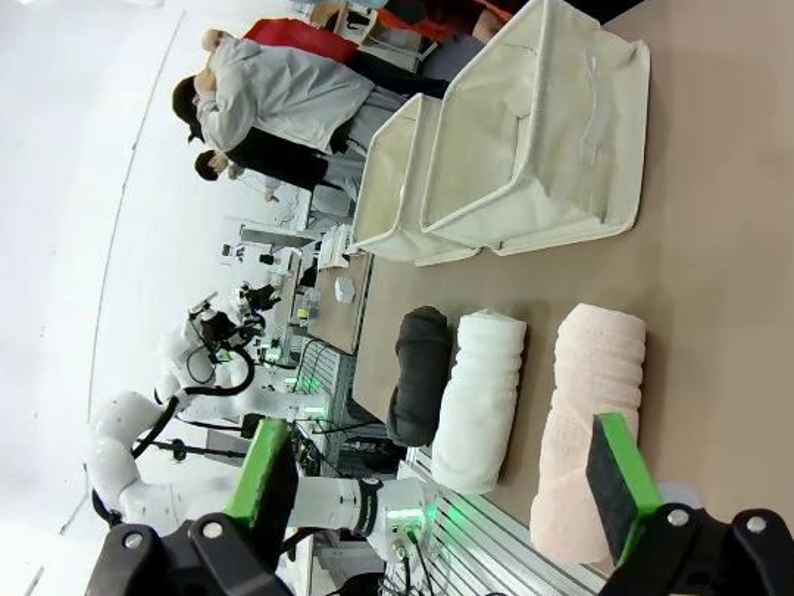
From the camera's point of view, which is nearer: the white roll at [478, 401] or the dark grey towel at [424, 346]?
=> white roll
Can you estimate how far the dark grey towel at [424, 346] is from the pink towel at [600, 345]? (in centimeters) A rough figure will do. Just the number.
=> 39
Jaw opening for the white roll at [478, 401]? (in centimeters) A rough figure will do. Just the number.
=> 8
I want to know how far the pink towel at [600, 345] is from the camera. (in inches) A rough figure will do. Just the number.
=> 17
